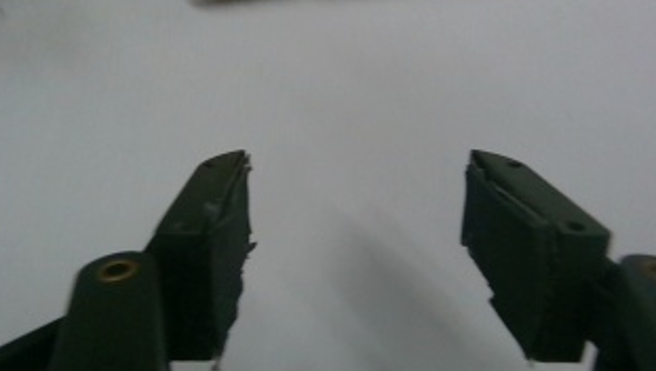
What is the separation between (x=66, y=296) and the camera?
14.2cm

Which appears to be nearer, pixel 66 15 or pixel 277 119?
pixel 277 119

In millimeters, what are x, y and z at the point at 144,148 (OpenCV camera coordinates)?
(-68, -14, 168)

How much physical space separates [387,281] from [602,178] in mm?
82

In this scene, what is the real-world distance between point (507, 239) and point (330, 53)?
0.13m

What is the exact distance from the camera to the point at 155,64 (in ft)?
0.62

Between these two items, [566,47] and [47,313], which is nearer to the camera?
[47,313]

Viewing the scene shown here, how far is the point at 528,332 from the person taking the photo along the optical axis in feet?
0.26

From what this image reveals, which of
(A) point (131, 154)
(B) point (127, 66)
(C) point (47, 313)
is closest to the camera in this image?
(C) point (47, 313)

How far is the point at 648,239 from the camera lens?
5.67 inches

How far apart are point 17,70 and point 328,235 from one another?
6.02 inches

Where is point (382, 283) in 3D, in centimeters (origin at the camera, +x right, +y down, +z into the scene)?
(1.6, 2.9, 13.9)

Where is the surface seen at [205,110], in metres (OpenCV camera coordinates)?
(-0.048, -0.029, 0.176)

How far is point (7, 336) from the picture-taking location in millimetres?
136

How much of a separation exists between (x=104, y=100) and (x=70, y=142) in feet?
0.07

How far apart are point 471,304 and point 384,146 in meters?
0.06

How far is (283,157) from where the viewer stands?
0.16 metres

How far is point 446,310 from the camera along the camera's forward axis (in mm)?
134

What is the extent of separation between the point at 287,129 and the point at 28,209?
0.311 ft

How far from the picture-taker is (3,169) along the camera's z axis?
165 mm

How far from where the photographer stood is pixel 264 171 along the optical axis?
16.1 cm

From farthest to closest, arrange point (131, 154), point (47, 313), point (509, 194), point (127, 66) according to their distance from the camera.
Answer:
point (127, 66), point (131, 154), point (47, 313), point (509, 194)

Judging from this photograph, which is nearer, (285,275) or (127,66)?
(285,275)
